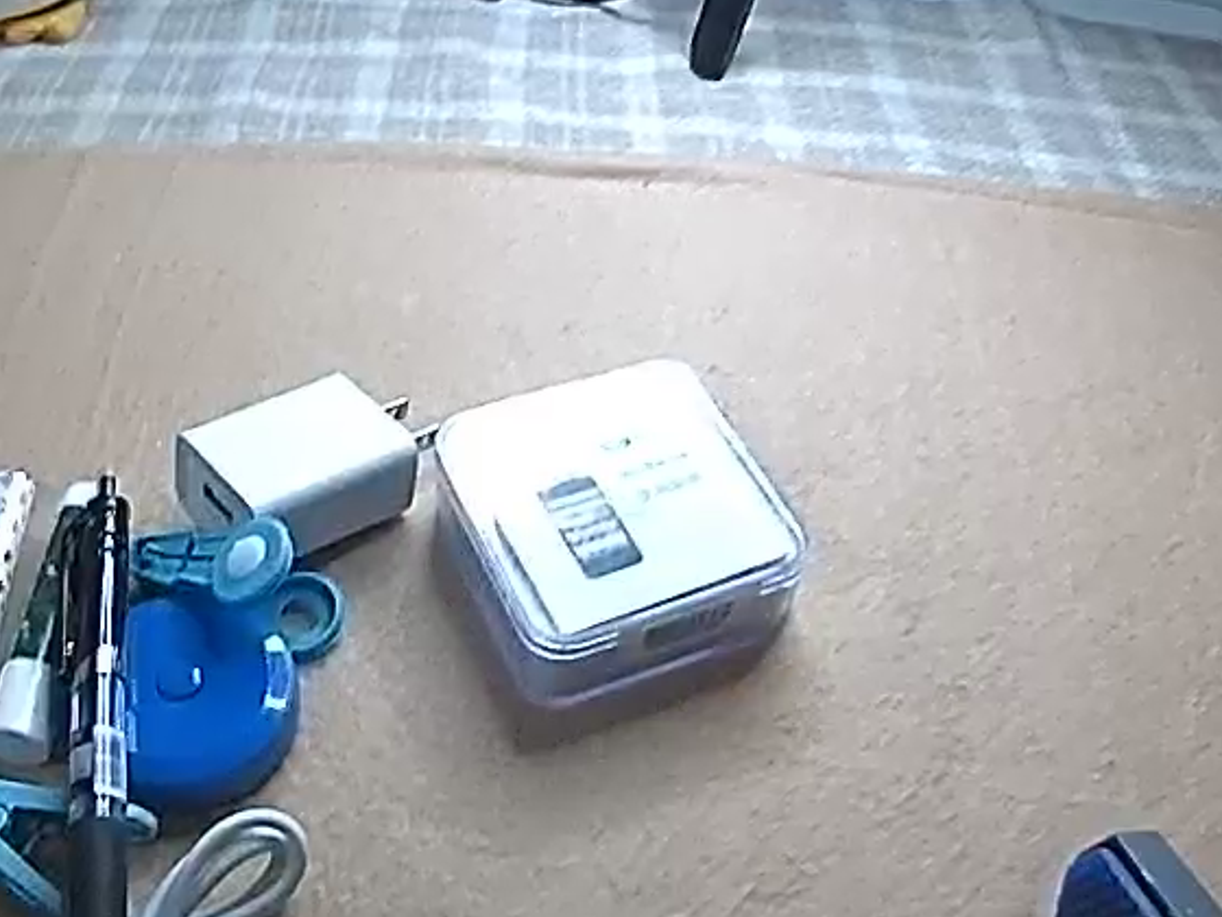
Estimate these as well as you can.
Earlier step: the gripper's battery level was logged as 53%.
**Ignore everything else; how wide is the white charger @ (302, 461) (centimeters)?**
approximately 4 cm

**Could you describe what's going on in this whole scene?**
A tan surface holds a small clear case with a white printed insert, next to a white plug-in charger. To the left is a cluster of items including pens, a round blue object, light blue pieces and a looped pale cable. Behind the surface is a grey and white checked area, and a dark blue and grey object pokes in at the lower right corner.

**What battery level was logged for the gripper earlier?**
53%

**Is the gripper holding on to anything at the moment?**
No, nothing appears to be held by a gripper in this view.

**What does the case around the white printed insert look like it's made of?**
Clear plastic

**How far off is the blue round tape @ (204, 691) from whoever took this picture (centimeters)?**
approximately 28 cm

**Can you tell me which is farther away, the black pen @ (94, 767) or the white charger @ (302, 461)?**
the white charger

